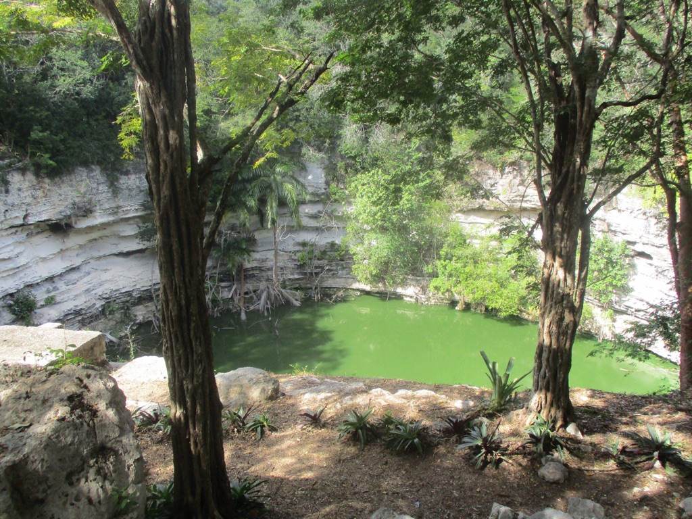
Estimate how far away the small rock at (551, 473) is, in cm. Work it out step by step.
Opposite edges: (537, 472), (567, 472)
True size: about 21.1 cm
Size in the image = 567 - 537 = 30 px
Focal length: about 460 px
Distance from the camera = focal length * true size / size in the image = 460 * 21.1 / 30 = 323.5 cm
